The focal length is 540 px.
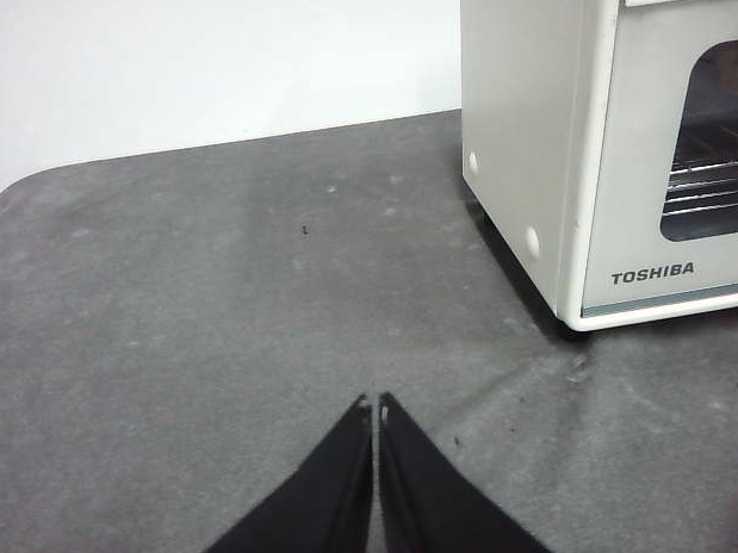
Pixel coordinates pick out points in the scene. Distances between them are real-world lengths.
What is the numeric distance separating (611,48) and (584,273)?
0.102m

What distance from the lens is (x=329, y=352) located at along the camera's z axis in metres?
0.328

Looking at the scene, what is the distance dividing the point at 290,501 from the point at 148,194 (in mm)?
559

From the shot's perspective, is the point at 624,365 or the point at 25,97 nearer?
the point at 624,365

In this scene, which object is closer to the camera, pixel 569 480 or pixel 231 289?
pixel 569 480

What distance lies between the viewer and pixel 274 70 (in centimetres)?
66.0

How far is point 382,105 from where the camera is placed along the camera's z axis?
0.694m

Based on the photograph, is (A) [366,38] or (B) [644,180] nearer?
(B) [644,180]

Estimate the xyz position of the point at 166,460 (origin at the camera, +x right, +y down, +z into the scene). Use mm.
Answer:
(-101, 92, 271)

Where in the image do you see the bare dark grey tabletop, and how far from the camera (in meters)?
(225, 304), 0.384 meters

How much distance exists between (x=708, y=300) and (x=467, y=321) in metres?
0.128

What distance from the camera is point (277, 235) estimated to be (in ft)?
1.531

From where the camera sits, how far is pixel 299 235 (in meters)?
0.462

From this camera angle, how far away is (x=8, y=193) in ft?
2.079

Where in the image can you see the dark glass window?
[715,143]

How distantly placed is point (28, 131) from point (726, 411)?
75.9cm

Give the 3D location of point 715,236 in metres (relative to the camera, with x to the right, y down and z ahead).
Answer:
(0.165, -0.019, 0.256)

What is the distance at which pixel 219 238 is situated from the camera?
47.4 cm

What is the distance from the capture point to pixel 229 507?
245mm
